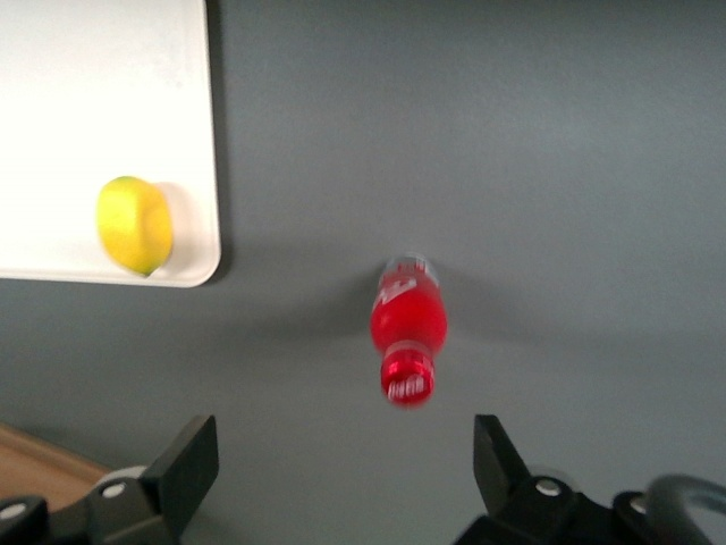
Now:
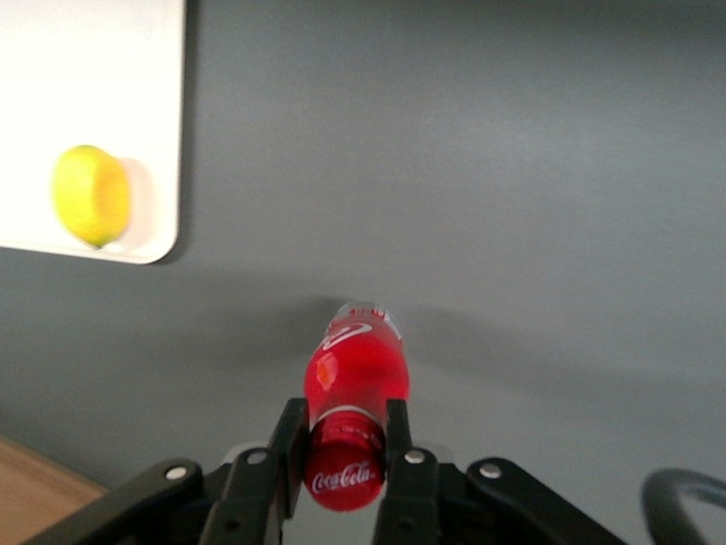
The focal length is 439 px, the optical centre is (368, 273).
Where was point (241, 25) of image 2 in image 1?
[265, 36]
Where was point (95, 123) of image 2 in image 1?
[130, 150]
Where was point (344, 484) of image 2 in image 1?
moved
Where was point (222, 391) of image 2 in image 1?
[278, 401]
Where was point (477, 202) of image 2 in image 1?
[522, 198]
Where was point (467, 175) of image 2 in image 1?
[511, 170]
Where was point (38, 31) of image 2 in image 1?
[65, 63]
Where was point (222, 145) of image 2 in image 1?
[258, 162]
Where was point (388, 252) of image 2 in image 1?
[433, 256]
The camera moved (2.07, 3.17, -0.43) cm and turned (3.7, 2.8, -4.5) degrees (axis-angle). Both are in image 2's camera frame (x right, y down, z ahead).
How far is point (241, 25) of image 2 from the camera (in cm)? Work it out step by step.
In image 1: (265, 36)
Lens distortion: small
Corrected for the turn = (265, 36) rotated by (-3.7, -2.8, 4.5) degrees = (263, 61)
Parallax in y = 61 - 25 = 36 px
Pixels from centre = 61 - 273 = -212 px
Depth = (focal length * move down - pixels from centre * move ahead) / parallax = (439 * 3.17 - (-212) * (-0.43)) / 36 = (1391.63 - 91.16) / 36 = 1300.47 / 36 = 36.1 cm
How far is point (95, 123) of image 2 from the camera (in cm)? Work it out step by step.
In image 1: (130, 150)
Lens distortion: small
Corrected for the turn = (130, 150) rotated by (-3.7, -2.8, 4.5) degrees = (115, 158)
Parallax in y = 158 - 123 = 35 px
Pixels from centre = 158 - 273 = -115 px
Depth = (focal length * move down - pixels from centre * move ahead) / parallax = (439 * 3.17 - (-115) * (-0.43)) / 35 = (1391.63 - 49.45) / 35 = 1342.18 / 35 = 38.3 cm
